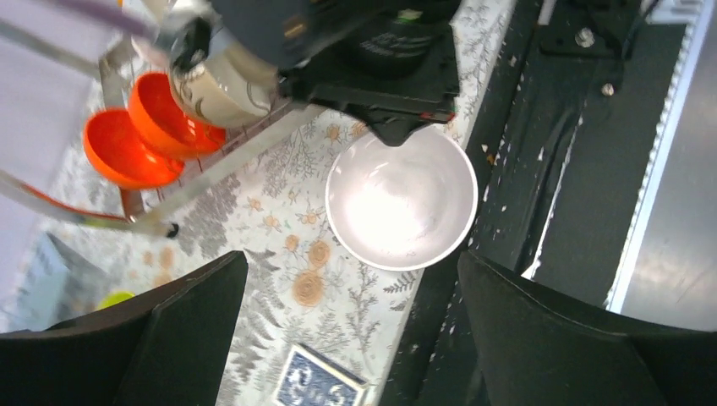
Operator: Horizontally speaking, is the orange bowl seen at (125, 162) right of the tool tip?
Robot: No.
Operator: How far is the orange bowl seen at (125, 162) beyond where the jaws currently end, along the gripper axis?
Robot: 22.9 centimeters in the pointing direction.
